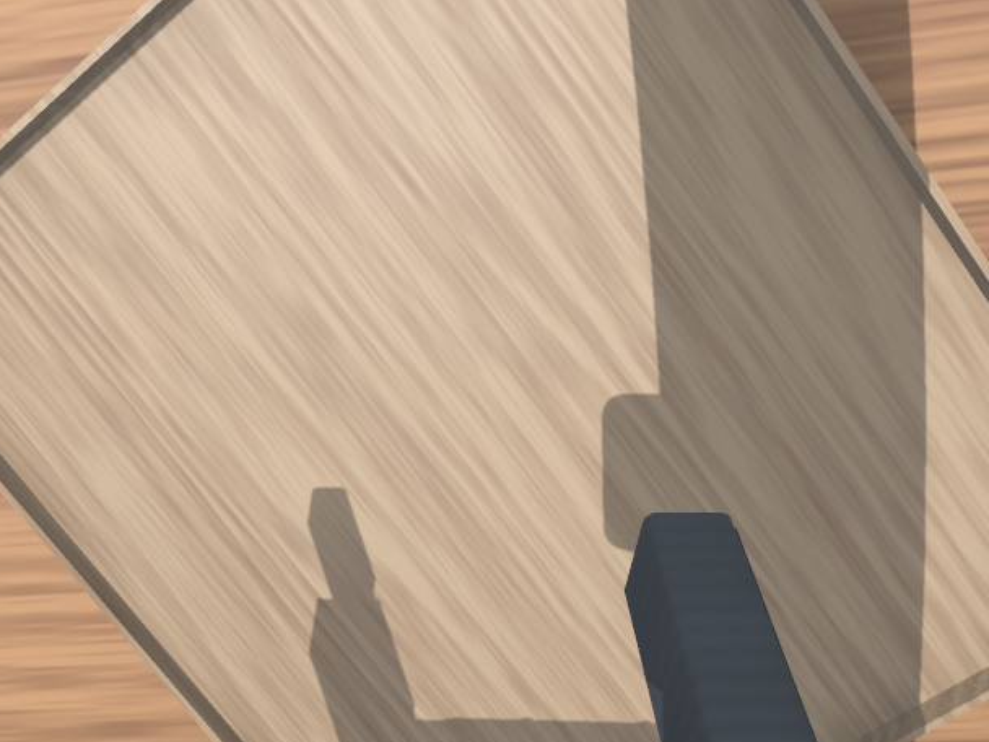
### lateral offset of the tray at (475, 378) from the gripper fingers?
Approximately 4.2 centimetres to the right.

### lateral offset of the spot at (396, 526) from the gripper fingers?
Approximately 1.7 centimetres to the right.

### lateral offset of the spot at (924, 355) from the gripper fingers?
Approximately 16.9 centimetres to the right.

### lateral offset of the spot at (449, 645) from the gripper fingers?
Approximately 3.5 centimetres to the right.

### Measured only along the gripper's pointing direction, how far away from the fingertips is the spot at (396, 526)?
About 12.7 centimetres along the axis.

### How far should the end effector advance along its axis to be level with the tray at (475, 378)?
Approximately 14.7 centimetres.

